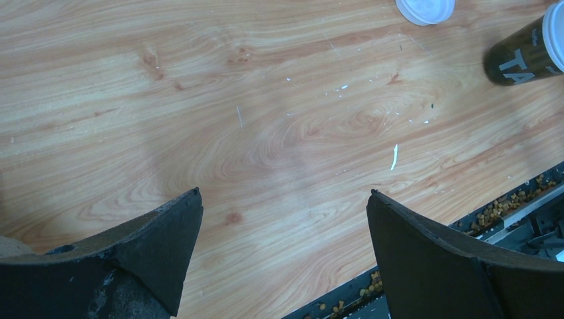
For point <164, 152> versus point <332, 18>, the deeper object is point <332, 18>.
For point <116, 246> versus the table at <266, 133>, the deeper object is the table at <266, 133>.
For point <457, 173> versus point <148, 290>, the deeper object is point <457, 173>.
For point <394, 28> versus point <60, 127>, the deeper object is point <394, 28>.
The Euclidean distance from the table at <266, 133> to point <164, 152> measures 4.1 inches.
The vector from point <60, 127> to point <394, 28> has a length of 15.4 inches.
